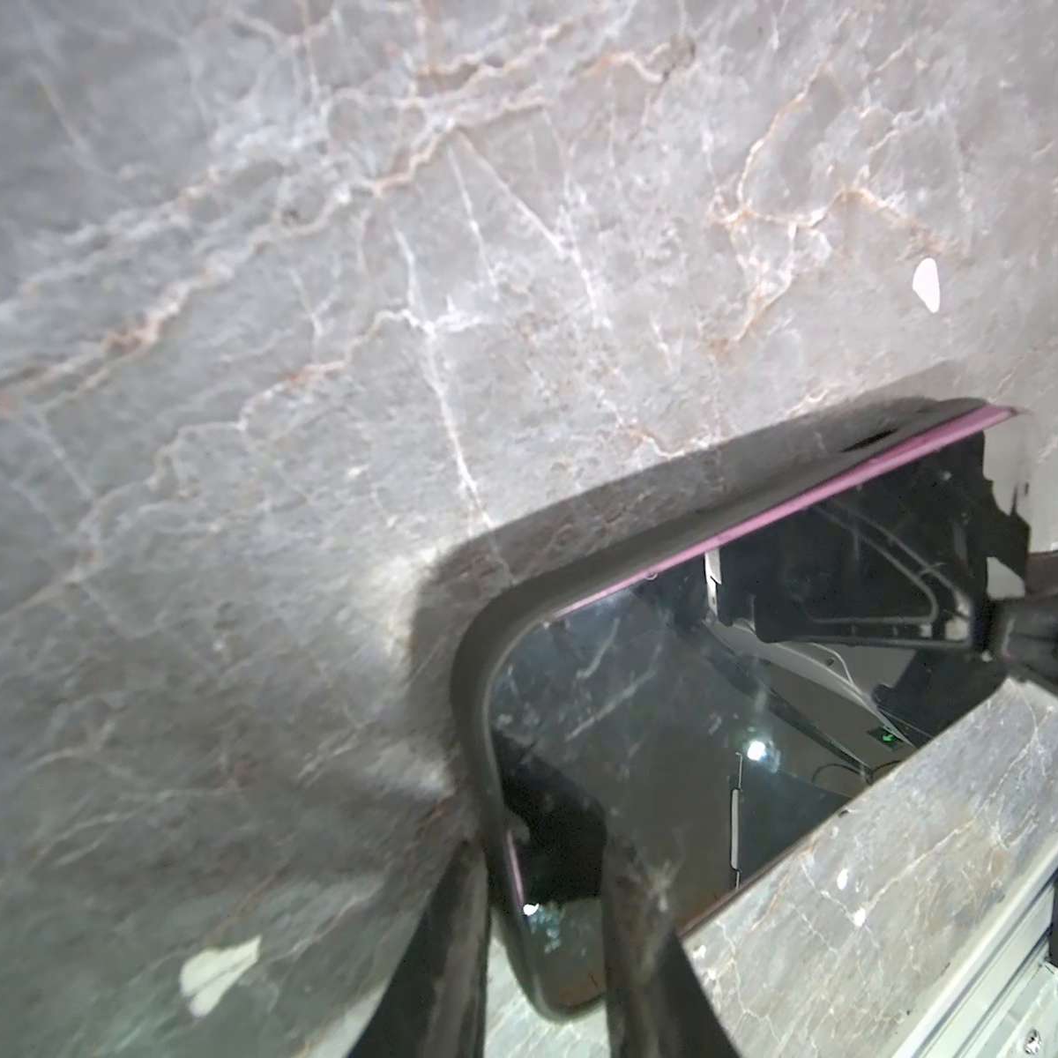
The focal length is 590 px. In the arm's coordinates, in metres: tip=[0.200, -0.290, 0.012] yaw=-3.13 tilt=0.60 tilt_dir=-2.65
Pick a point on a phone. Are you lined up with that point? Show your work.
Phone: at (660, 733)
Spot straight below the gripper: (532, 864)
Error right in the image ≈ 0.021 m
Error up in the image ≈ 0.018 m
Image right, in the arm's axes = (cos(yaw), sin(yaw)) = (cos(-3.13), sin(-3.13)) = (-1.000, -0.012)
Image up, in the arm's axes = (-sin(yaw), cos(yaw)) = (0.012, -1.000)
Move = error right × image right + error up × image up = 0.021 × (-1.000, -0.012) + 0.018 × (0.012, -1.000) = (-0.021, -0.018) m
Goal = tip + move = (0.200, -0.290) + (-0.021, -0.018) = (0.179, -0.308) m
Distance to move = √((-0.021)² + (-0.018)²) = 0.028 m
Lined up (within 0.02 m)? 0.028 ≥ 0.02, so no
